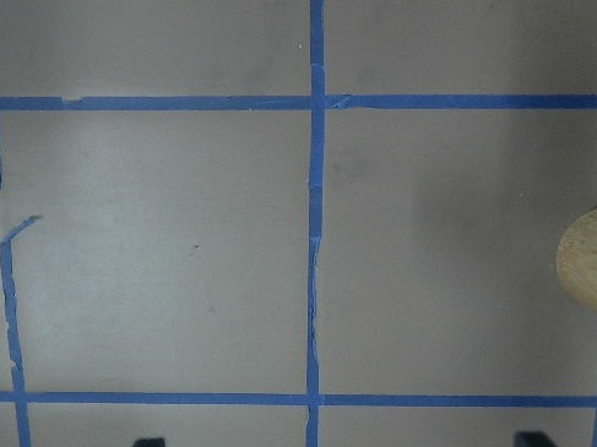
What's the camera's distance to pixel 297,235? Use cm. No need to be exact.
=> 44 centimetres.
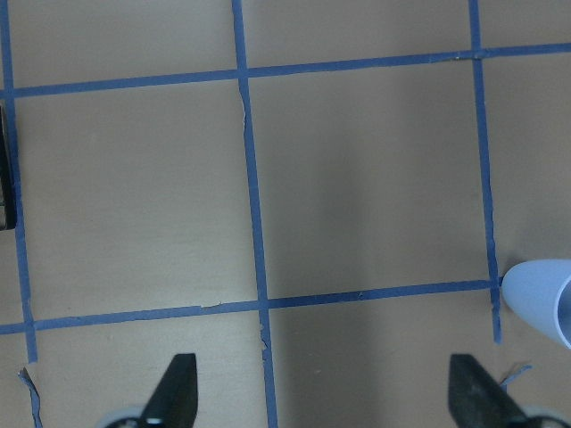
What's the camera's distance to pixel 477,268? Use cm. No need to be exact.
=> 43 centimetres.
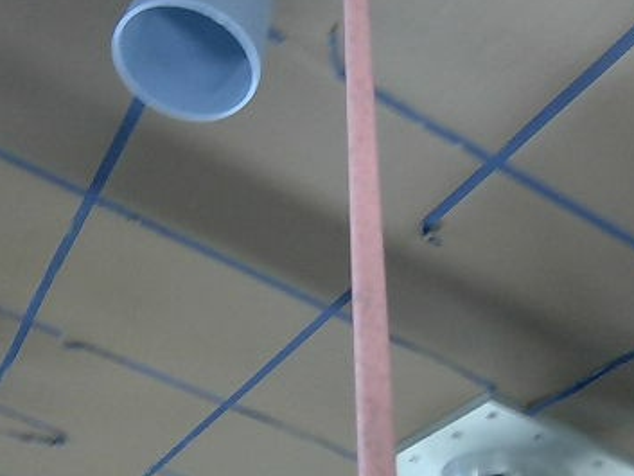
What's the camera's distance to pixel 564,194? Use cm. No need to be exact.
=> 62 centimetres.
